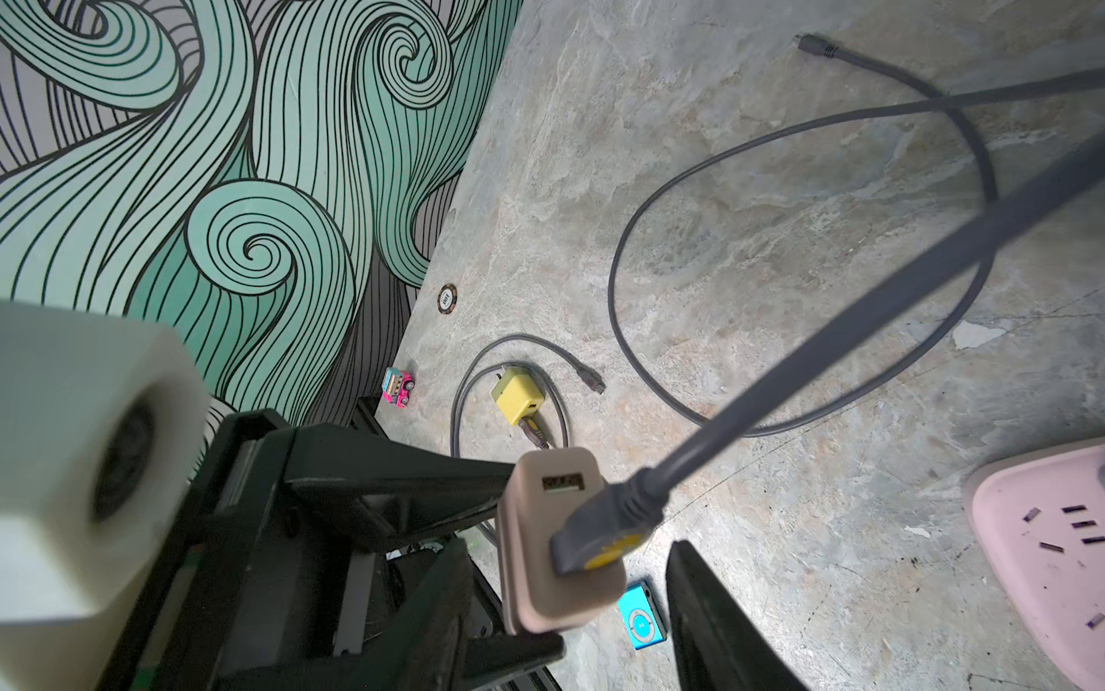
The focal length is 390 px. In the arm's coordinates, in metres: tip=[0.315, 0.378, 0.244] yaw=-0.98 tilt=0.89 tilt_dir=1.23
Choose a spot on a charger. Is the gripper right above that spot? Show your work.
Charger: at (556, 538)
Where the gripper would land: (564, 563)
Offset right in the picture: about -0.002 m
Offset up in the picture: about 0.005 m
Picture right, in the arm's axes = (cos(yaw), sin(yaw)) = (cos(-0.98), sin(-0.98)) = (0.557, -0.830)
Picture up, in the arm's axes = (-sin(yaw), cos(yaw)) = (0.830, 0.557)
Move = offset right * picture right + offset up * picture up = -0.002 * (0.557, -0.830) + 0.005 * (0.830, 0.557) = (0.003, 0.004) m
New position = tip + move = (0.315, 0.378) + (0.003, 0.004) = (0.318, 0.382) m
Distance to move = sqrt(0.003^2 + 0.004^2) = 0.005 m
Lined up (within 0.02 m)? 0.005 < 0.02, so yes
